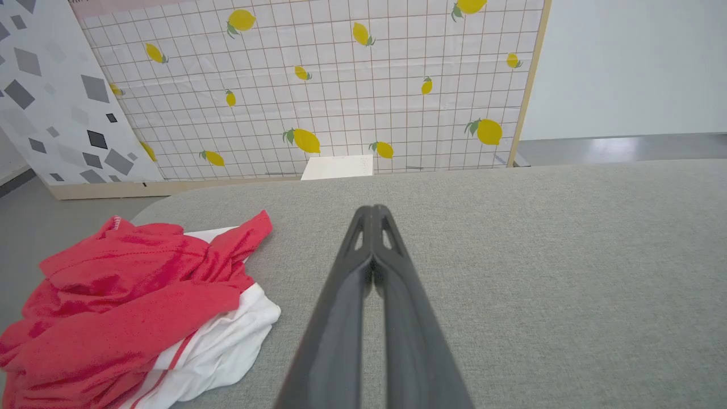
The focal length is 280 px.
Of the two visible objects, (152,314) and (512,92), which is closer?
(152,314)

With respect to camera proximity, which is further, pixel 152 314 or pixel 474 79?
pixel 474 79

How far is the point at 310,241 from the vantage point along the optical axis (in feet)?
1.016

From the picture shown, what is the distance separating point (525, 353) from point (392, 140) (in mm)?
778

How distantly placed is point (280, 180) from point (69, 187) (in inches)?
35.54

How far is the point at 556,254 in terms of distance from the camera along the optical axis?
0.871 feet

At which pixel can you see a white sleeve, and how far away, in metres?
(227, 341), 0.199 metres

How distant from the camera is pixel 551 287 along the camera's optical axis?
23.7cm

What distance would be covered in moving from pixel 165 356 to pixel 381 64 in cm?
78.9

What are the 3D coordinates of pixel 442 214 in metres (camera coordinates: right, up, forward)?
(0.094, -0.023, 0.330)

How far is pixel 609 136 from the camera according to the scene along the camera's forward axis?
1.074 m

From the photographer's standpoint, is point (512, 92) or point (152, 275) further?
point (512, 92)

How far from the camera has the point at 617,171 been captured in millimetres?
393

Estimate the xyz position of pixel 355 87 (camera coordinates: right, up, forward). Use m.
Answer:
(-0.023, 0.317, 0.819)

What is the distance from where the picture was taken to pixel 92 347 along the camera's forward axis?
6.31 inches

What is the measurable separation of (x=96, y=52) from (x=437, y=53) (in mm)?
982

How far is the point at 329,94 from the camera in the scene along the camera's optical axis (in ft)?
2.740

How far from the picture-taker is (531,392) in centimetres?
17.7
